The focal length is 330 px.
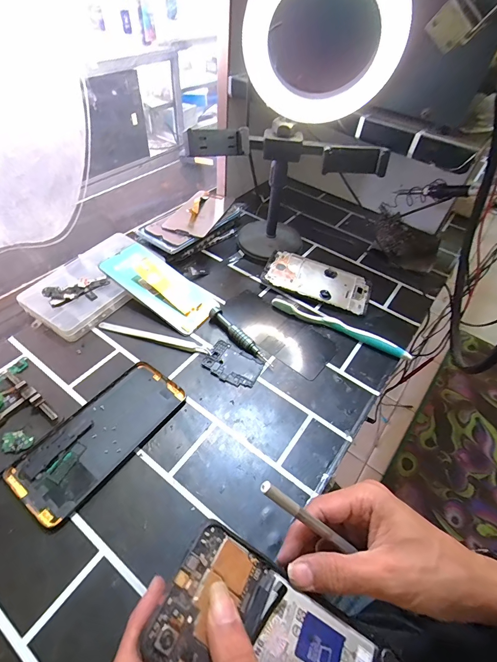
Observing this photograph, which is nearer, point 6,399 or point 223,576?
point 223,576

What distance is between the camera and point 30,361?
383 mm

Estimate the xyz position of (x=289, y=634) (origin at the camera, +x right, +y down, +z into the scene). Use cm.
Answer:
(2.5, 18.0, 19.9)

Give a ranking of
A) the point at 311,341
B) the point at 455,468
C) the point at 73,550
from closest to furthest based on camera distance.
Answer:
the point at 73,550 → the point at 311,341 → the point at 455,468

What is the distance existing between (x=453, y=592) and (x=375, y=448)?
1.06 metres

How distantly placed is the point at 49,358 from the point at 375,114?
1.551 feet

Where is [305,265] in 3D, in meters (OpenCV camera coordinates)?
(0.086, -0.099, 0.503)

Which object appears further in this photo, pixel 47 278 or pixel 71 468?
pixel 47 278

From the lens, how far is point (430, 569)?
0.674ft

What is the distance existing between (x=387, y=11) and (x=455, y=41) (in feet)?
0.21

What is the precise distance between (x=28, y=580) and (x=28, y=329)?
0.27 metres

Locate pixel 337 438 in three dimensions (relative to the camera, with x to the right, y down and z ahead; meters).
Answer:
(0.093, 0.112, 0.347)

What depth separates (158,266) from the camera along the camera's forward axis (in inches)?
17.88

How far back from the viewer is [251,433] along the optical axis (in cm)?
34.3

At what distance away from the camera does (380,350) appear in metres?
0.43

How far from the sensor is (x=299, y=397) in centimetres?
37.7

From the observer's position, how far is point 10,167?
0.37 metres

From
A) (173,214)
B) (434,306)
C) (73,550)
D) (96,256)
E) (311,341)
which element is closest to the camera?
(73,550)

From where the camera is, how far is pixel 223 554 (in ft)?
0.68

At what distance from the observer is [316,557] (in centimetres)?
21.7

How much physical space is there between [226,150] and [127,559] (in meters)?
0.44

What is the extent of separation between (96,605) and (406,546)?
227 millimetres

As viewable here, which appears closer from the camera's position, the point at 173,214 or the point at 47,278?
the point at 47,278
